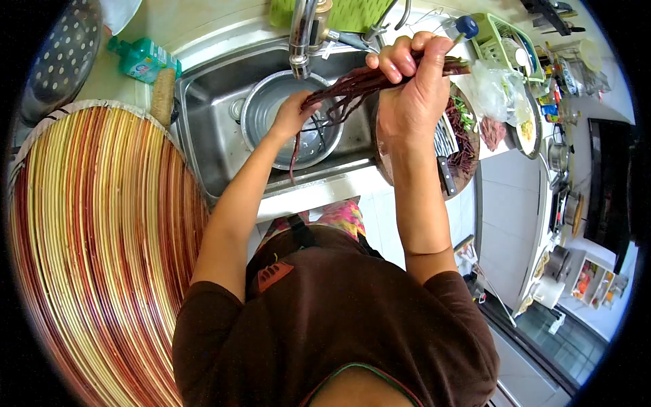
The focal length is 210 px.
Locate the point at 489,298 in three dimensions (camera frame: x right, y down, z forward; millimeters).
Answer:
(1495, 965, 1275)

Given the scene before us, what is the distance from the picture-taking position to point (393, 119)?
0.203m

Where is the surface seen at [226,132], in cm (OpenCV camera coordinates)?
(-35.4, -21.3, 65.6)

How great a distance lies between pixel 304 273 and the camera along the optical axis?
0.304 meters

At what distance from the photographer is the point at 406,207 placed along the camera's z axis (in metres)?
0.281

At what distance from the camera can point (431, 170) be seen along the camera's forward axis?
22.5 cm

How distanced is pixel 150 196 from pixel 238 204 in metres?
0.183

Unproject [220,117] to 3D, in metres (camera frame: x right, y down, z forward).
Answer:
(-0.375, -0.265, 0.634)

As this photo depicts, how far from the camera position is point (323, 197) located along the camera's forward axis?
53.6 cm

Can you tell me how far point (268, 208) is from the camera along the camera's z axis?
521 mm

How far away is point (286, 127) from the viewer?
16.06 inches

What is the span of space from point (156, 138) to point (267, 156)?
0.238 m

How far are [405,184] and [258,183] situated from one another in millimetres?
257

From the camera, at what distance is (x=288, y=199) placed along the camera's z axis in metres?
0.530

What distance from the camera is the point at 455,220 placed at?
1577 millimetres

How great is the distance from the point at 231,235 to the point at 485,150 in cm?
82.3
